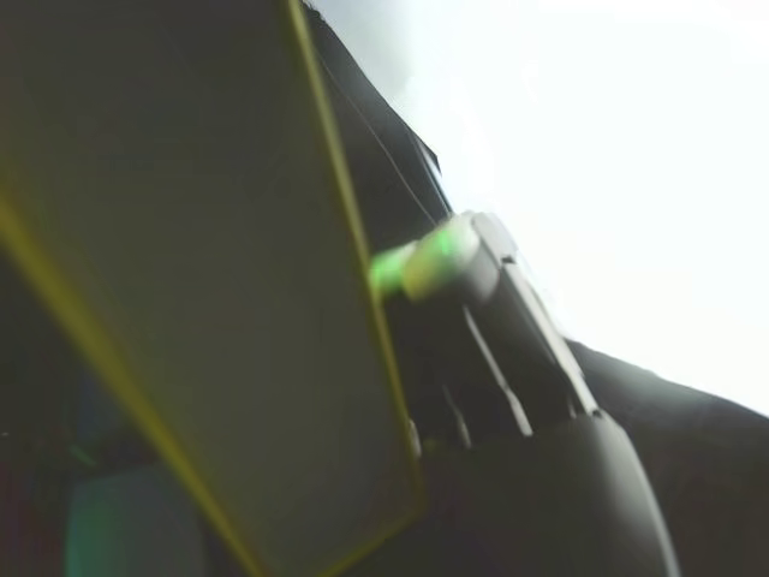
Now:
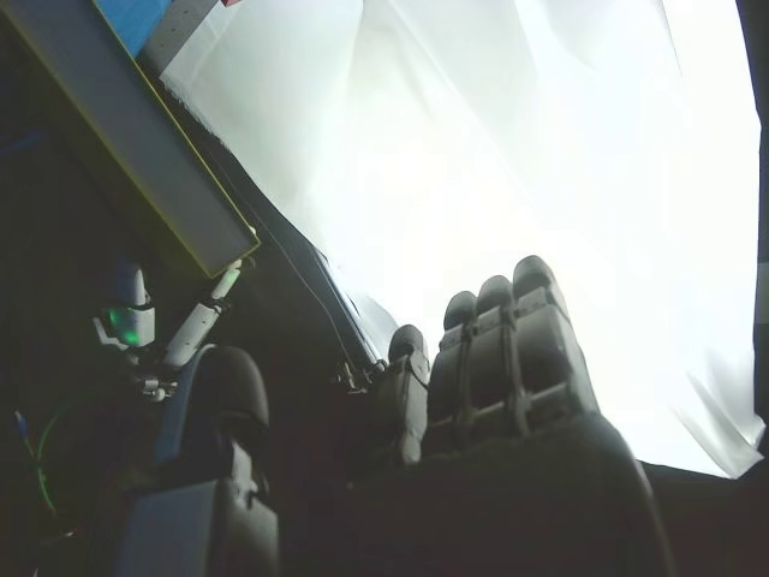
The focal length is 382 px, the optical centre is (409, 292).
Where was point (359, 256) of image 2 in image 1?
[483, 166]
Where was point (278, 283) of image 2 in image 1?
[383, 199]
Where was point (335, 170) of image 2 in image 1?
[460, 43]
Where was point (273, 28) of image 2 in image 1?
out of view
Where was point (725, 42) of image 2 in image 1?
out of view
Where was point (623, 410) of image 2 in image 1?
out of view
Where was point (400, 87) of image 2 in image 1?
out of view
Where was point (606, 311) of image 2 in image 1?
out of view
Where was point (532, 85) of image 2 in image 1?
out of view
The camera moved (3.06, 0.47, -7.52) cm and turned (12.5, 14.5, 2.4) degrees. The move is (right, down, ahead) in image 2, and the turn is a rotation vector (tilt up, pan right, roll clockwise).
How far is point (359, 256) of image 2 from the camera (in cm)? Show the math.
Match in image 1: (483, 166)
Lens distortion: small
Corrected for the turn = (483, 166) rotated by (-12.5, -14.5, -2.4) degrees = (381, 254)
Disparity in x = 381 - 359 = 22 px
Pixels from centre = 381 - 409 = -28 px
Depth = (focal length * move right - pixels from centre * move ahead) / disparity = (382 * 3.06 - (-28) * (-7.52)) / 22 = (1168.92 - 210.56) / 22 = 958.36 / 22 = 43.6 cm
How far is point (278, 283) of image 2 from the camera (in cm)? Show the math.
Match in image 1: (383, 199)
Lens distortion: small
Corrected for the turn = (383, 199) rotated by (-12.5, -14.5, -2.4) degrees = (282, 285)
Disparity in x = 282 - 278 = 4 px, too small to triangulate
Estimated depth ~ 50.7 cm
